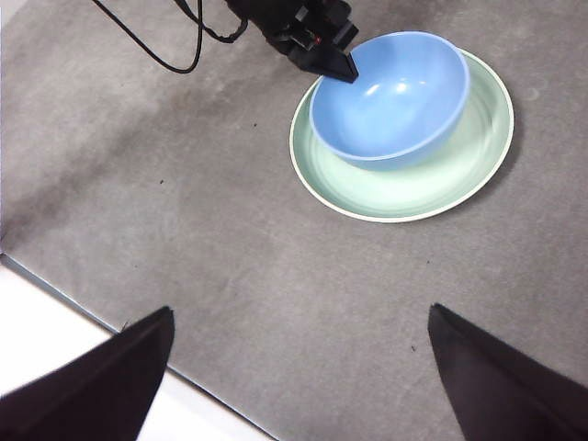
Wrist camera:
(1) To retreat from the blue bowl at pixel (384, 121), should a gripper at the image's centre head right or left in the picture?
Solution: left
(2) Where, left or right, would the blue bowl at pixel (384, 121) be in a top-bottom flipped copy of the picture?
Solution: right
